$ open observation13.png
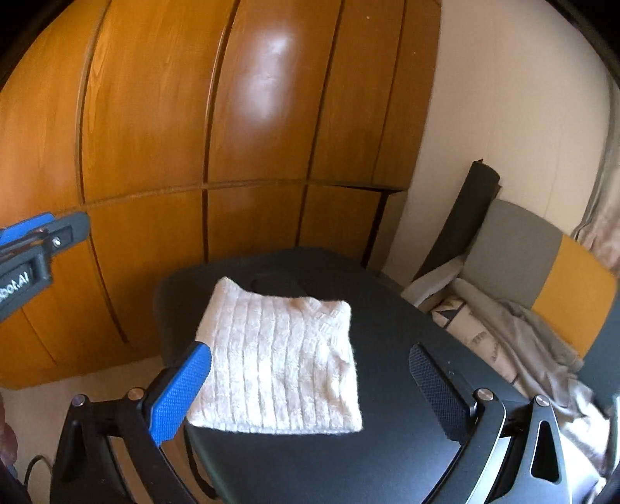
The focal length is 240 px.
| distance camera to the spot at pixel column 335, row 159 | 34.6 inches |
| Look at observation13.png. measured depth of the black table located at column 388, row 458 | 11.1 inches |
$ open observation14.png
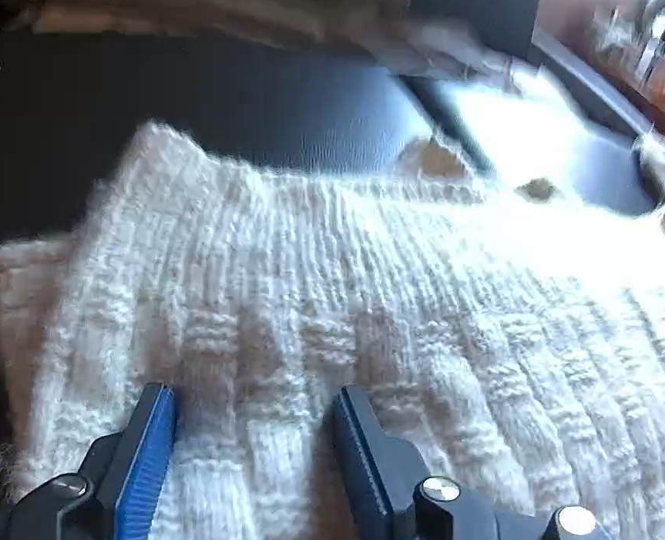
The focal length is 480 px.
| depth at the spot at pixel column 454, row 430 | 5.1 inches |
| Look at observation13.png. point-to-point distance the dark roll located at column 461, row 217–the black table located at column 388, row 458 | 41.1 inches |
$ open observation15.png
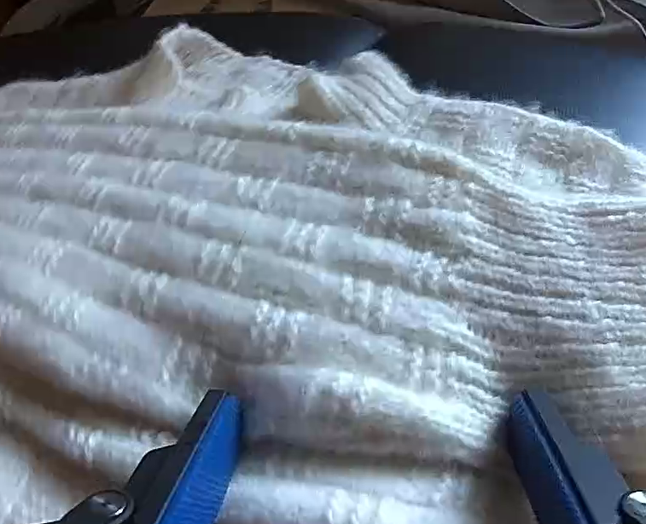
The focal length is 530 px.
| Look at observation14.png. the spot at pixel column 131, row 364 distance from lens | 4.7 inches |
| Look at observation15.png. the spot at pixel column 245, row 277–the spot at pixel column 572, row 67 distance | 9.9 inches |
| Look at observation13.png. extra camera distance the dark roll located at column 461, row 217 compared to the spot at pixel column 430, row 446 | 25.8 inches |
